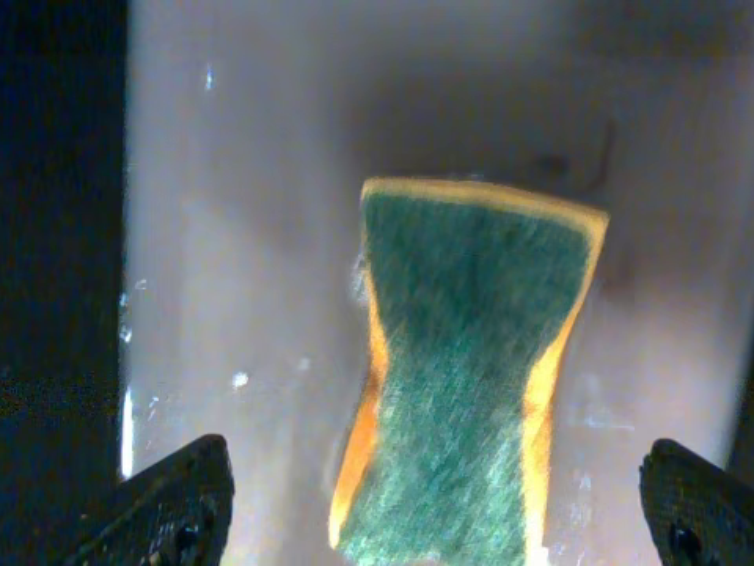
Prompt: How far in the gripper's pointing direction does the sponge at [481, 249] lie beyond the fingertips in centimetres?
Response: 2.8 cm.

Prompt: Shift the hand to face the sponge at [481, 249]: how much over and up or down in centimetres?
Response: Right by 1.0 cm / up by 3.2 cm.

